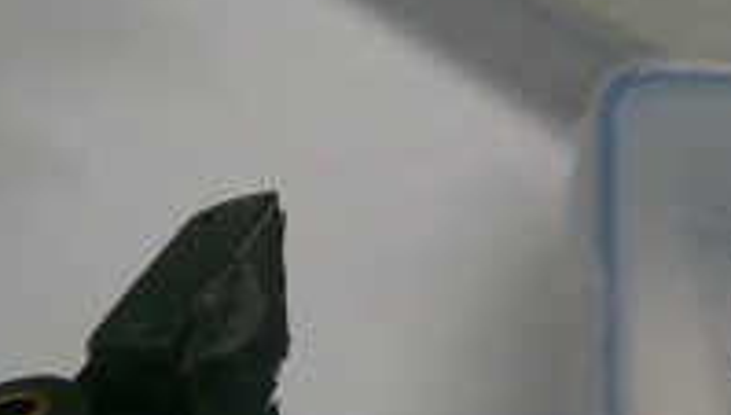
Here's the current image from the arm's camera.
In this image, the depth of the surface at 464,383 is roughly 248 millimetres.
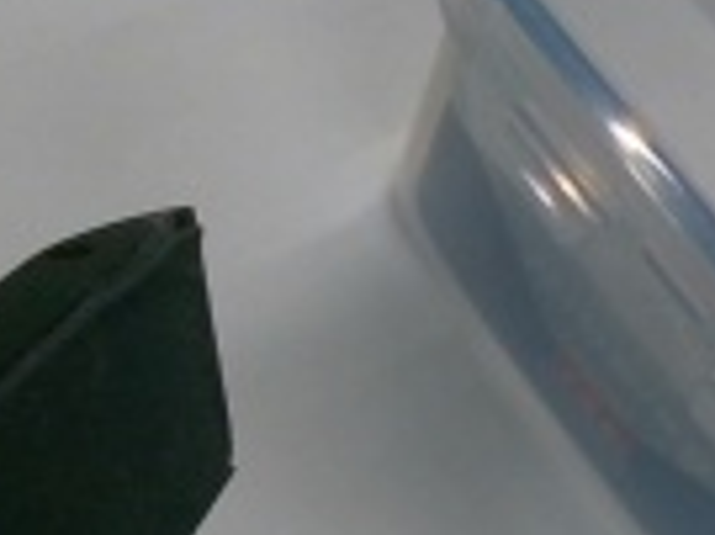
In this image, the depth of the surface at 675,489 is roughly 190 millimetres.
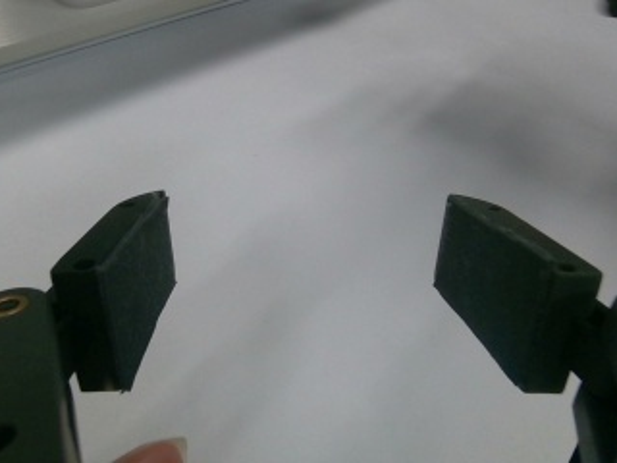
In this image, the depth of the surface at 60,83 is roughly 207 millimetres.
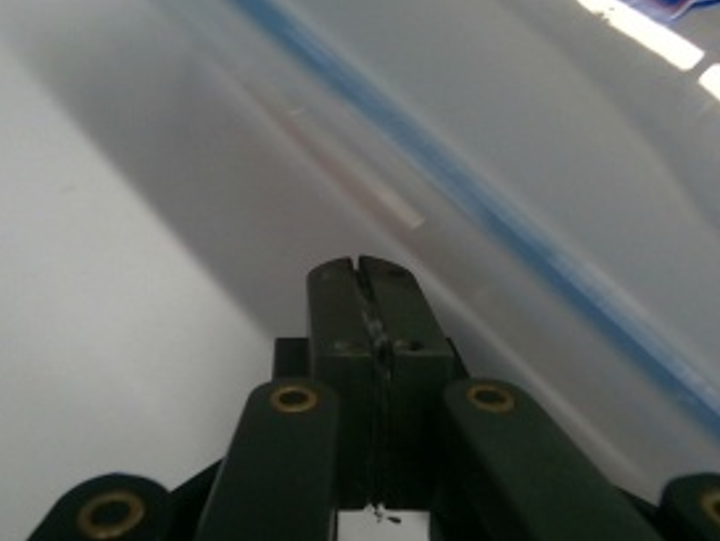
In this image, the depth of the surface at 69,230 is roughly 133 millimetres.
